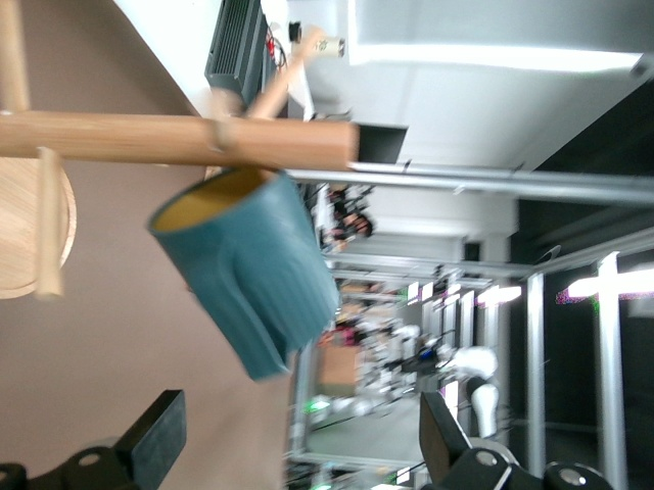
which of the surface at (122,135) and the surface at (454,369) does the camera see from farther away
The surface at (454,369)
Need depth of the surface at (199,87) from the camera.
69.4 centimeters
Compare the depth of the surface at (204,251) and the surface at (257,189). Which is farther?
The surface at (257,189)
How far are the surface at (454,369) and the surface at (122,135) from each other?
124.7 centimeters
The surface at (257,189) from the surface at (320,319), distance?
7.4 centimeters
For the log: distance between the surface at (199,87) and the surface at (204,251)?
62.3 centimeters
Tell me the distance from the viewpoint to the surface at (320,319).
20.1 centimeters
